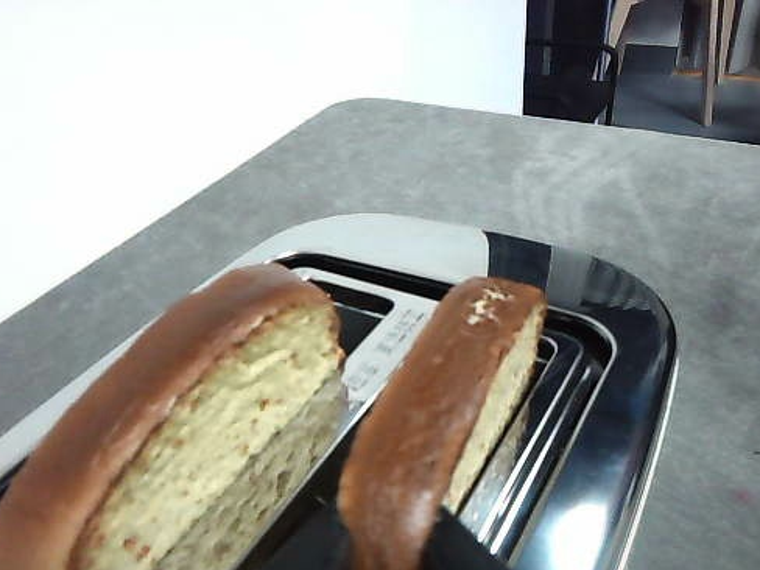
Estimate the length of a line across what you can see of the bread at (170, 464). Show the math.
True size ≈ 5.0 cm
Edges: (84, 396), (255, 531)
Size in the image = √((255 - 84)² + (531 - 396)²) = 218 px
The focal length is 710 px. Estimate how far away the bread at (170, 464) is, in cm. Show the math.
Depth = focal length · true size / size in the image = 710 · 5.0 / 218 = 16.3 cm
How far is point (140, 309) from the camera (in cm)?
55.8
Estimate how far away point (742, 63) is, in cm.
304.4
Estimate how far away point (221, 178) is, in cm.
73.1
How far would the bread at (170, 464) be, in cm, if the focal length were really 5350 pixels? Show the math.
Depth = focal length · true size / size in the image = 5350 · 5.0 / 218 = 122.7 cm
